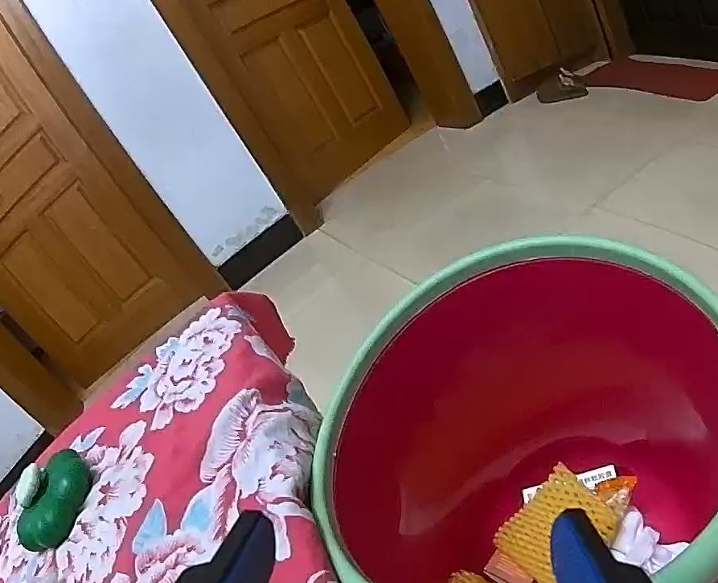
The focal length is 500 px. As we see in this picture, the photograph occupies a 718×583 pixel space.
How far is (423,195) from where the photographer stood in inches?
69.98

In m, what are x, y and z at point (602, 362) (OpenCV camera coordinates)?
(0.170, 0.045, 0.314)

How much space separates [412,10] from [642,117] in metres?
1.032

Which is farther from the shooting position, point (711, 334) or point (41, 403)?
point (41, 403)

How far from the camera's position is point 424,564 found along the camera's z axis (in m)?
0.306

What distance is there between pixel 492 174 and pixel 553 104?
2.139 feet

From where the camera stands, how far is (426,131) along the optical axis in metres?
2.339

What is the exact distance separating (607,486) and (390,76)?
2.593m

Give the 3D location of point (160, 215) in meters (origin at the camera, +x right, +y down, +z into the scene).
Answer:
(-0.731, -0.305, 1.718)

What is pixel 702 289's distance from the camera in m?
0.211

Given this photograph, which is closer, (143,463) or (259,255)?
(143,463)

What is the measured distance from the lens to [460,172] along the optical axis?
70.82 inches

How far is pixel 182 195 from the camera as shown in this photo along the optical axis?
1735 millimetres

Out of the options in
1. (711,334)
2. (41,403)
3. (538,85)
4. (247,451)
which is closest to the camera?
(711,334)

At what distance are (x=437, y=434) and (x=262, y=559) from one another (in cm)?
25.6

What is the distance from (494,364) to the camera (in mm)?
338

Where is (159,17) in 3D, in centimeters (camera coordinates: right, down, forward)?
(-71.7, -100.7, 146.8)

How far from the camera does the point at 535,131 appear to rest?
5.939 ft

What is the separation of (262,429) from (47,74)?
5.715 ft

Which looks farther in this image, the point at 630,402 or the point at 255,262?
the point at 255,262

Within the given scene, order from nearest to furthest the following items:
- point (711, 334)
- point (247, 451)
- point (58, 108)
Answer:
point (711, 334), point (247, 451), point (58, 108)

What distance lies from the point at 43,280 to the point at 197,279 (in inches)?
29.16

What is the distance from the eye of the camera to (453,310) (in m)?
0.325
